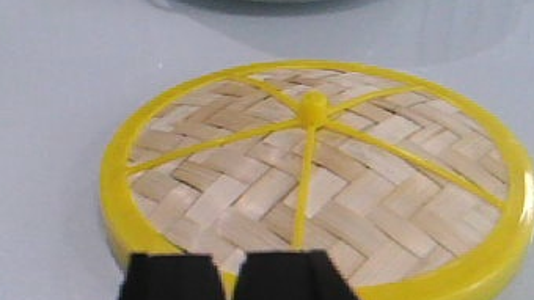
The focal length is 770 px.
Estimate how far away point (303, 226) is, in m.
0.338
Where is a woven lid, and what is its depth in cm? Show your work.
Position in the image: (374, 167)
Edge pixels: (121, 127), (528, 240)
Apparent size = √((528 - 121)² + (240 - 127)²) = 422 px
Physical size ≈ 21.4 cm
Distance from the camera = focal length × physical size / apparent size = 770 × 21.4 / 422 = 39.0 cm
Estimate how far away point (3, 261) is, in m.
0.368
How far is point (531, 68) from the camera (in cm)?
52.5
